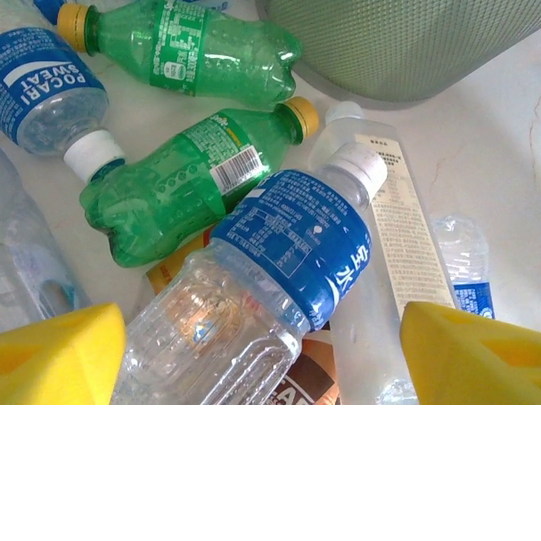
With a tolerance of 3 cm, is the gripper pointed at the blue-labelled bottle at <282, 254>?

yes

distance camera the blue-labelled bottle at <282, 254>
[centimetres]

roughly 13.4 cm

